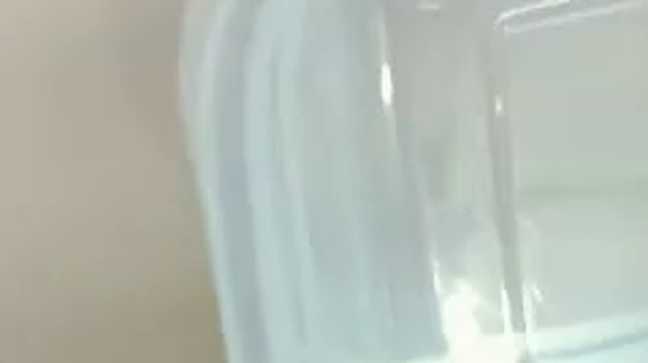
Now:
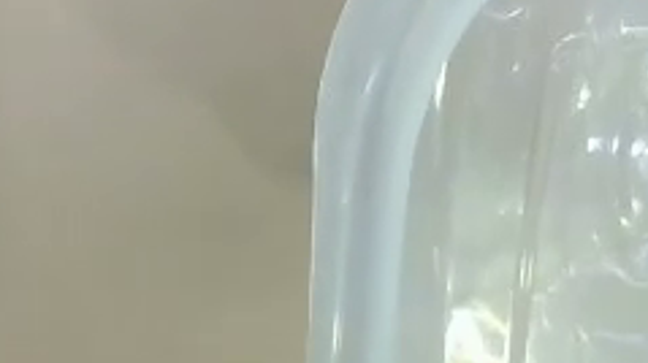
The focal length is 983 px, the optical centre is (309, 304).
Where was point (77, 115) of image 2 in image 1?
out of view
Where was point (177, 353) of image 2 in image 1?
out of view
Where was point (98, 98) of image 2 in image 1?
out of view
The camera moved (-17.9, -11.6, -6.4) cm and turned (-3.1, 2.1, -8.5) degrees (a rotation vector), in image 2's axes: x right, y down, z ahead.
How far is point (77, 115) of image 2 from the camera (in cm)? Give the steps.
In image 1: out of view, so can't triangulate
Estimated depth ≈ 29.5 cm
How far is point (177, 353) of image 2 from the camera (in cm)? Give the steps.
In image 1: out of view, so can't triangulate
Estimated depth ≈ 32.9 cm
